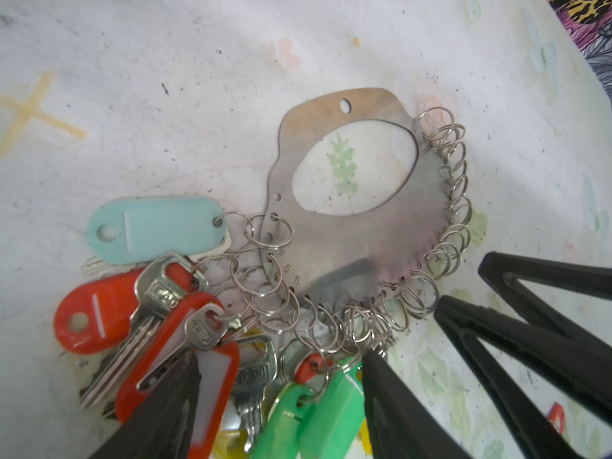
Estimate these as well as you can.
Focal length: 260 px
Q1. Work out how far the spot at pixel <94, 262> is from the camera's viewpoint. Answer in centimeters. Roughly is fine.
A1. 9 cm

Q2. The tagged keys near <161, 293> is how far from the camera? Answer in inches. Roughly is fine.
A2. 4 in

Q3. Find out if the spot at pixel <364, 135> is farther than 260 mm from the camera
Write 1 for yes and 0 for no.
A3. 0

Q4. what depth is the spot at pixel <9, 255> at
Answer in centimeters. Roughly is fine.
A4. 7 cm

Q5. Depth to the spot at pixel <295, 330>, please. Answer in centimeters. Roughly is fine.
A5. 13 cm

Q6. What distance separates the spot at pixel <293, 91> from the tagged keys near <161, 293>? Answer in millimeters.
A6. 115 mm

